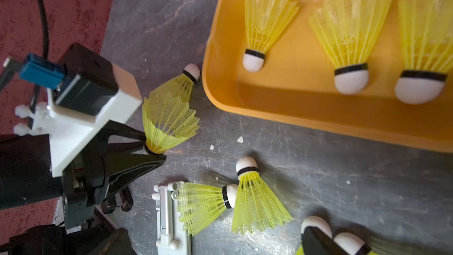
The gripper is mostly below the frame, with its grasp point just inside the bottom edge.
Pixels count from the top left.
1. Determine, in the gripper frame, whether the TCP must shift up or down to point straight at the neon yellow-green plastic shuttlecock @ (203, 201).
down
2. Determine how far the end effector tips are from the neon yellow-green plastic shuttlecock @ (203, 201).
134 millimetres
